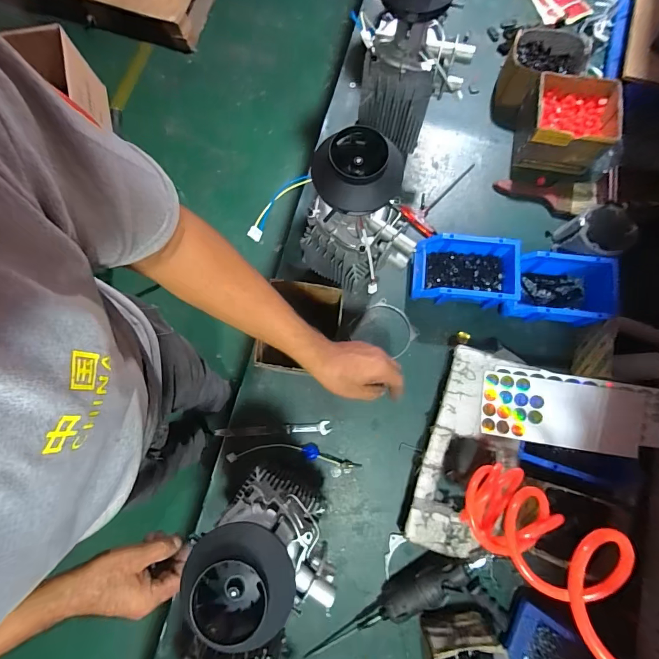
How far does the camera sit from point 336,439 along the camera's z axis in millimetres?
668

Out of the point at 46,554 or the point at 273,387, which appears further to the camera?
the point at 273,387

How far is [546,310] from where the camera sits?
639 mm

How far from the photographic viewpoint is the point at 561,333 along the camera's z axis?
0.71 m

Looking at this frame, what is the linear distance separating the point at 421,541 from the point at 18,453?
565 mm

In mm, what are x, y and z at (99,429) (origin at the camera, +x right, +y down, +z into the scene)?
(-179, 78, 285)

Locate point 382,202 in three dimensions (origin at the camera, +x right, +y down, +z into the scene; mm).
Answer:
(61, -148, 427)

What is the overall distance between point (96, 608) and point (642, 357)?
0.88 m

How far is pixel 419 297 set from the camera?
0.69 m

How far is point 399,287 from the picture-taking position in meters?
0.71

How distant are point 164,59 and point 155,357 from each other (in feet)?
6.14

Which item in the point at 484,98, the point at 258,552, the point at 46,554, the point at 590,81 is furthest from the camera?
the point at 484,98

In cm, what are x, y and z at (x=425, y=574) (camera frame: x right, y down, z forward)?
(15.5, 39.5, 59.0)

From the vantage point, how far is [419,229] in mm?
738

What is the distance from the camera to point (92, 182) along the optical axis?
0.22 meters

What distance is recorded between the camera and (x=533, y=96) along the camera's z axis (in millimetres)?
729

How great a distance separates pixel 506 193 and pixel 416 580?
746 millimetres

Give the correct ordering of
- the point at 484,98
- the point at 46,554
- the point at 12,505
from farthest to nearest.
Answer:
1. the point at 484,98
2. the point at 46,554
3. the point at 12,505

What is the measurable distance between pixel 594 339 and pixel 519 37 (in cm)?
61.9

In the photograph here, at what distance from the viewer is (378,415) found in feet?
2.23

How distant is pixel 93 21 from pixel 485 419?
229.5 centimetres

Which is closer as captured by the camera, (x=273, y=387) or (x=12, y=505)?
(x=12, y=505)

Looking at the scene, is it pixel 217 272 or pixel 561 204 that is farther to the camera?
pixel 561 204
